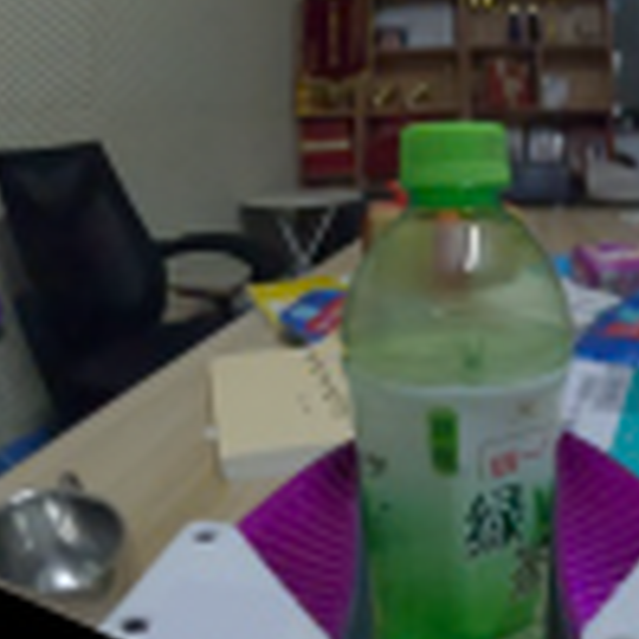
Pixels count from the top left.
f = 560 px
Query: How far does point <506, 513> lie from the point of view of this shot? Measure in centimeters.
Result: Approximately 11 cm.
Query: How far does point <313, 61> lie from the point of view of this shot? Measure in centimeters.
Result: Approximately 293 cm.
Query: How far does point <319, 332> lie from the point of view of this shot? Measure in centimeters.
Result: Approximately 46 cm.
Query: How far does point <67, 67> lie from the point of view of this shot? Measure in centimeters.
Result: Approximately 152 cm.
